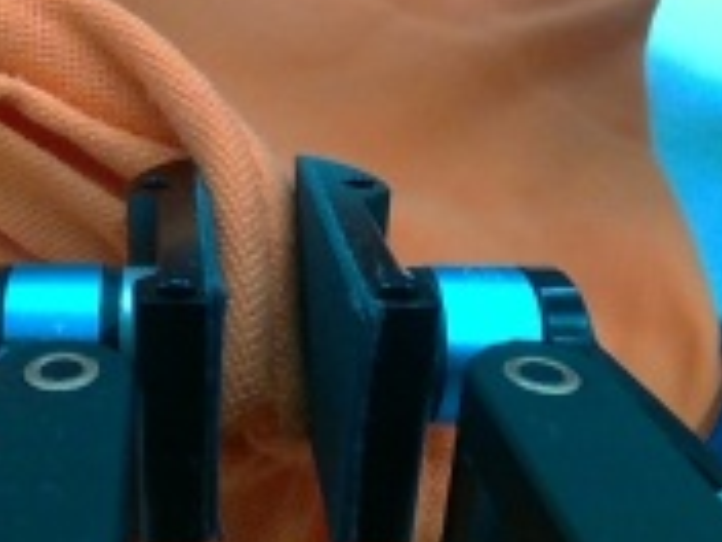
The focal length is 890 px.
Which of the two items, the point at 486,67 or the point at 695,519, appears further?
the point at 486,67

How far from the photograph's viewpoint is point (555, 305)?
0.091m

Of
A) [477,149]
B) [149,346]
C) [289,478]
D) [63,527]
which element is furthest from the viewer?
[477,149]

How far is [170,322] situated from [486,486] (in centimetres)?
3.1

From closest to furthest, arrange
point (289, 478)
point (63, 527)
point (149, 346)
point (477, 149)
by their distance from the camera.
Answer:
point (63, 527) → point (149, 346) → point (289, 478) → point (477, 149)

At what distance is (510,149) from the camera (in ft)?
0.622

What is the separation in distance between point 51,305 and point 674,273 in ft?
0.426

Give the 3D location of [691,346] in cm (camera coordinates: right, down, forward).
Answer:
(5.5, 1.3, 17.0)

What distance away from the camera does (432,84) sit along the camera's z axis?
0.197m

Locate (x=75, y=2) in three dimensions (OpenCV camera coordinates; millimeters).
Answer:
(-39, -37, 116)

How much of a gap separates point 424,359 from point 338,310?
0.011 m

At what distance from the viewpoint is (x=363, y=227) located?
9.8 centimetres

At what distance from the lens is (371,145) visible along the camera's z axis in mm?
184

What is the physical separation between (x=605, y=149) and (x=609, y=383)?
12.3cm

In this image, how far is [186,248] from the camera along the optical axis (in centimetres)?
9.1

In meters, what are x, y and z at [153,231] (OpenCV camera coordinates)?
(-0.024, -0.004, 0.100)

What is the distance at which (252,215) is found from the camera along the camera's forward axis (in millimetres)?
110

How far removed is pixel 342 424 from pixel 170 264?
0.077ft

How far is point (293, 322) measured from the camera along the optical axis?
0.112 meters

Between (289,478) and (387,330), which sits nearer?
(387,330)

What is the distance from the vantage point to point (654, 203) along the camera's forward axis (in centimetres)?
18.4

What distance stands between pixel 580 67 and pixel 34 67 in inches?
5.08

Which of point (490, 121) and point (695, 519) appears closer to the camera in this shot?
point (695, 519)
